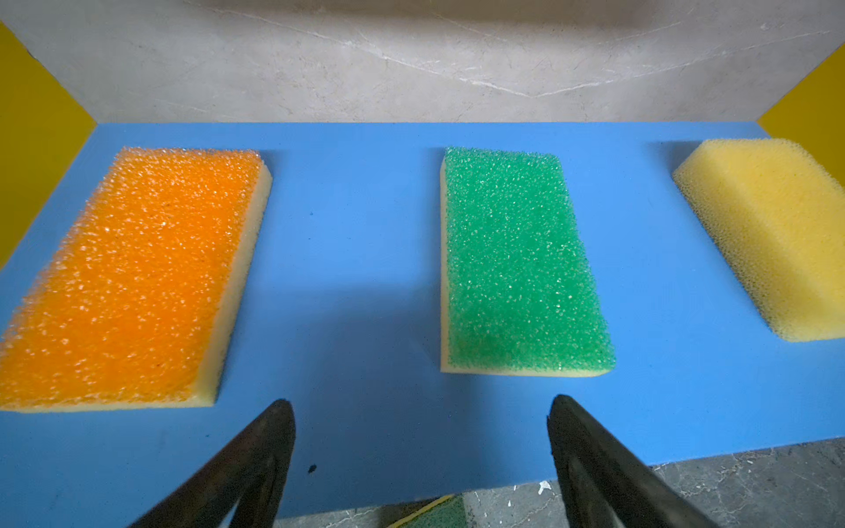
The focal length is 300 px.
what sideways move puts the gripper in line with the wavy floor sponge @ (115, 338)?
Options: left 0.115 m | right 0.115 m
left 0.115 m
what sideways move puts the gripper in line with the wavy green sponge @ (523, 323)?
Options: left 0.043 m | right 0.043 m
right 0.043 m
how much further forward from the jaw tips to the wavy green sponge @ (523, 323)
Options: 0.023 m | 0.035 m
0.035 m
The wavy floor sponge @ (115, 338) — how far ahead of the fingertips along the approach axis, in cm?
2.3 cm.
